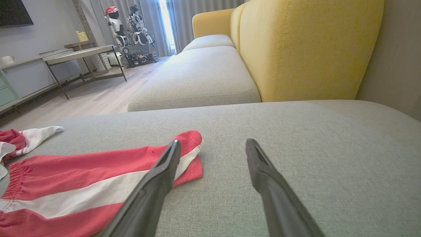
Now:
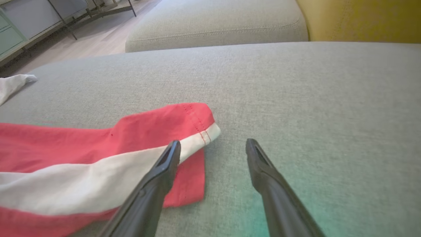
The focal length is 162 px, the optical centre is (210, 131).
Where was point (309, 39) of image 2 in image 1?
[261, 100]
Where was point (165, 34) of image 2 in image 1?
[161, 98]
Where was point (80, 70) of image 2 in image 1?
[103, 123]
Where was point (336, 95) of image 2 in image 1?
[264, 130]
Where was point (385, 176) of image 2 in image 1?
[284, 161]
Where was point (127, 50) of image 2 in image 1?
[129, 110]
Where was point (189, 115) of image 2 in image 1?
[189, 138]
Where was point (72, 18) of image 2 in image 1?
[65, 81]
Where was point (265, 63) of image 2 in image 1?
[229, 116]
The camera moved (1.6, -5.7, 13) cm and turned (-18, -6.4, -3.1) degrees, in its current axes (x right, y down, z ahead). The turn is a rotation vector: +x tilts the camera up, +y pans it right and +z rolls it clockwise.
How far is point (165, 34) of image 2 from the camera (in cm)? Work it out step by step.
Same point in image 1: (161, 98)
Lens distortion: small
Corrected for the turn = (161, 98) rotated by (18, 6.4, 3.1) degrees = (179, 39)
Disparity in x = 179 - 165 = 14 px
Pixels from centre = 179 - 210 = -31 px
Depth = (focal length · move right - pixels from centre · move ahead) / disparity = (162 · 1.6 - (-31) · 13) / 14 = (259.2 - (-403)) / 14 = 662.2 / 14 = 47.3 cm
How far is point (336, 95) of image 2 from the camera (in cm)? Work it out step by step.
Same point in image 1: (264, 130)
Lens distortion: small
Corrected for the turn = (264, 130) rotated by (18, 6.4, 3.1) degrees = (290, 80)
Disparity in x = 290 - 336 = -46 px
Pixels from centre = 290 - 210 = 80 px
Depth = (focal length · move right - pixels from centre · move ahead) / disparity = (162 · 1.6 - 80 · 13) / (-46) = (259.2 - 1040) / (-46) = -780.8 / (-46) = 17.0 cm
